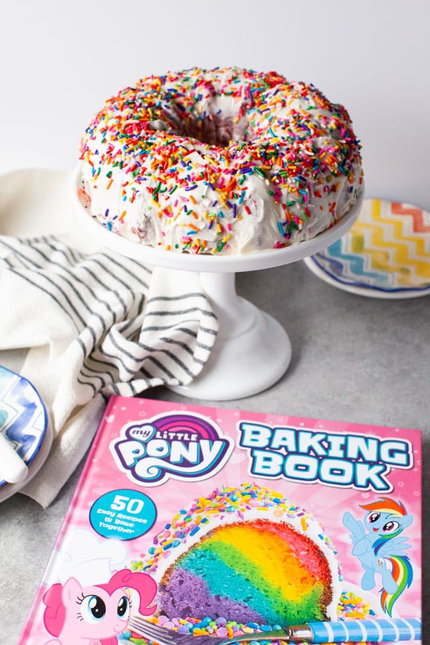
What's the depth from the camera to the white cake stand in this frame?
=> 105.6 cm
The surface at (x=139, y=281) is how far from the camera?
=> 110.4 cm
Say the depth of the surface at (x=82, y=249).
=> 117.2 cm
